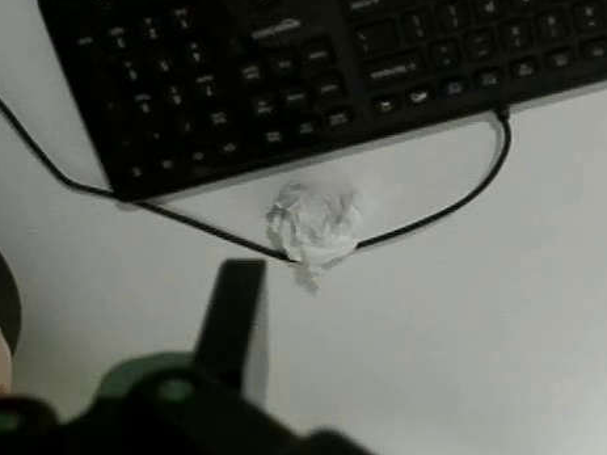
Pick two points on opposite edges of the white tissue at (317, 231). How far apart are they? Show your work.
Physical size ≈ 5.4 cm
Endpoints: (269, 223), (357, 238)
Size in pixels = √((357 − 269)² + (238 − 223)²) = 89 px
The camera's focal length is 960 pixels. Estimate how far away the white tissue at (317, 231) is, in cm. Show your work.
Distance from the camera = focal length × physical size ÷ size in pixels = 960 × 5.4 ÷ 89 = 58.2 cm
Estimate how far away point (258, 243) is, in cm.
59.0
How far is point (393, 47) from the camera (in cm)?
50.8
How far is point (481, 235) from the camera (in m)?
0.571
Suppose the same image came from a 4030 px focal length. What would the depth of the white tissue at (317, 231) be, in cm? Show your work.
Distance from the camera = focal length × physical size ÷ size in pixels = 4030 × 5.4 ÷ 89 = 244.5 cm
